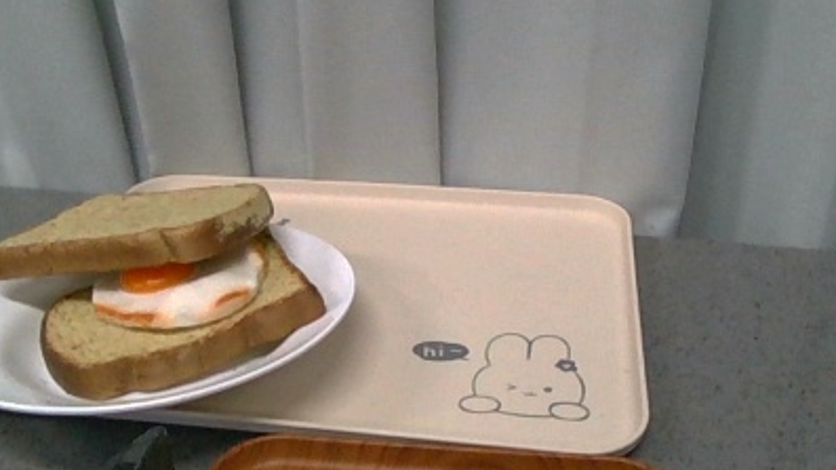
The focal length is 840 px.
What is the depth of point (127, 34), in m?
0.576
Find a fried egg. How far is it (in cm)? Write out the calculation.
Location: (173, 294)
Edges: (96, 310), (259, 278)
Span in the image = √((259 − 96)² + (310 − 278)²) = 166 px
True span ≈ 8.2 cm
Depth = focal length × true span / span in the image = 840 × 8.2 / 166 = 41.5 cm
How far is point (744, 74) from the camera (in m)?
0.559
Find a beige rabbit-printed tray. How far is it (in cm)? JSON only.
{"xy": [487, 334], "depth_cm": 49.4}
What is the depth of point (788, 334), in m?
0.494
